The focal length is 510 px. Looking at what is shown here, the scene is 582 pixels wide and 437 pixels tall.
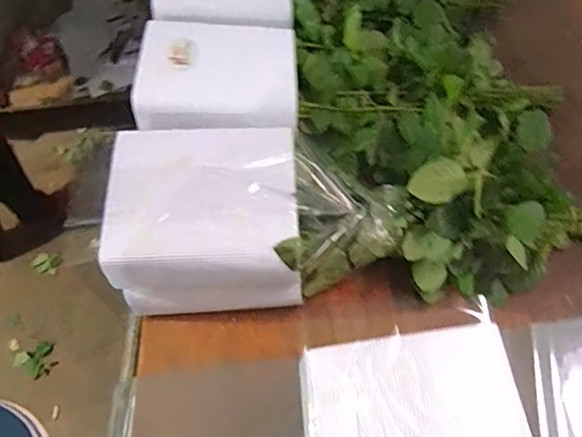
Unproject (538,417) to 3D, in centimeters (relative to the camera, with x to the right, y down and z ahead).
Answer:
(27.5, 22.1, 54.0)

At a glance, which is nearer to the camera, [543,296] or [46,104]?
[543,296]

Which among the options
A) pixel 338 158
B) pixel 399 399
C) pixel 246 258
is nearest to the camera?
pixel 399 399

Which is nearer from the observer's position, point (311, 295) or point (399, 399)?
point (399, 399)

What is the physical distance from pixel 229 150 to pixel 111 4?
1393 millimetres

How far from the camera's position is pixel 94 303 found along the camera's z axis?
1427 mm

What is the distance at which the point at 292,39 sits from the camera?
0.757 meters

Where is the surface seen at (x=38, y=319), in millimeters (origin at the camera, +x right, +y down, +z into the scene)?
(-662, 268, 1405)

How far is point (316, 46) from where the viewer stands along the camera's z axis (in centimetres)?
76.3

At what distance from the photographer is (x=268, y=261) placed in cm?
56.2

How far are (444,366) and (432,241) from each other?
0.204 m

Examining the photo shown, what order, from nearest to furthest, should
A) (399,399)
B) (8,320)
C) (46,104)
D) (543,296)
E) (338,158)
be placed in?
(399,399), (543,296), (338,158), (8,320), (46,104)

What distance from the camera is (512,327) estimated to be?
0.596 m

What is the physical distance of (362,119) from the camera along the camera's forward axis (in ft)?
2.407

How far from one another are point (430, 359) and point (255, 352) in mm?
254

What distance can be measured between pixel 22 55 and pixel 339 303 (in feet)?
5.027

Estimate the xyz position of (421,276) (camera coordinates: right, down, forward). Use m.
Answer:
(0.158, 0.070, 0.604)

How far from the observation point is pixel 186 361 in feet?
2.044

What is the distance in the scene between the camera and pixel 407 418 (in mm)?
424

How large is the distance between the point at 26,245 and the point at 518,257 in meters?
1.410

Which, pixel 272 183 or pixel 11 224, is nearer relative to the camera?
pixel 272 183

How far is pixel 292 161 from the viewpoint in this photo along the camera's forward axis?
0.611 meters

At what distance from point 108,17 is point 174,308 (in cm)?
141.0
